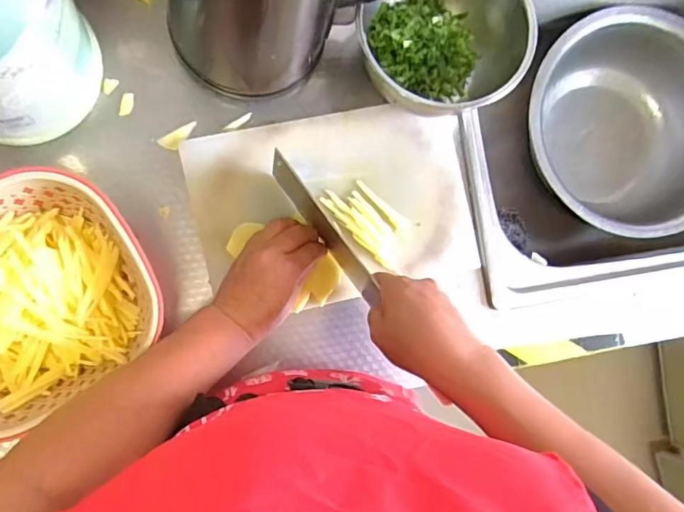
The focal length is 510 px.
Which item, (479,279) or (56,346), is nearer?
(56,346)

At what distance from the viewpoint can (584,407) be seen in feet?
4.92

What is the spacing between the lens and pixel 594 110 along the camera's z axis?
85.7cm

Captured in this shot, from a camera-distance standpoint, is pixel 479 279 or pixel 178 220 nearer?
pixel 178 220

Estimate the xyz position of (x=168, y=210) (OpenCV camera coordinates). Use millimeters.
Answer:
(-178, -46, 519)

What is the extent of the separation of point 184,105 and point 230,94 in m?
0.05

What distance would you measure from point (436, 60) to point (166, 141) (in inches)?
11.59

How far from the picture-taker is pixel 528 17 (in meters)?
0.53

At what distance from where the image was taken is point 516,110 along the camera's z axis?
83.5cm

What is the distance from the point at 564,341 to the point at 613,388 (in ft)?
3.89

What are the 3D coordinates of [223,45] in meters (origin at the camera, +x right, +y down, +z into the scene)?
(-0.113, -0.197, 0.497)

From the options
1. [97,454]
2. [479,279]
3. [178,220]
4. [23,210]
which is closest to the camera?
[97,454]

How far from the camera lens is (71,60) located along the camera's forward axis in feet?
1.45

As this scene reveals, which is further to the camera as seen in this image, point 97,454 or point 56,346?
point 56,346

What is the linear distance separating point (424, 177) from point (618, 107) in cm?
46.3

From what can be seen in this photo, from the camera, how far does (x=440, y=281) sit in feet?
1.86

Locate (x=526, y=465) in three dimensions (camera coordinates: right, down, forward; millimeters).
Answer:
(85, 98, 235)

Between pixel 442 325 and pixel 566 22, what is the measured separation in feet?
1.92

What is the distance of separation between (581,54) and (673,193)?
0.25 m

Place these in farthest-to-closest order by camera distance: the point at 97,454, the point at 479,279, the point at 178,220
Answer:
the point at 479,279
the point at 178,220
the point at 97,454

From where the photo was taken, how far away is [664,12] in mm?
784

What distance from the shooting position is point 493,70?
0.56m

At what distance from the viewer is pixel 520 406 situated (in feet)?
1.18
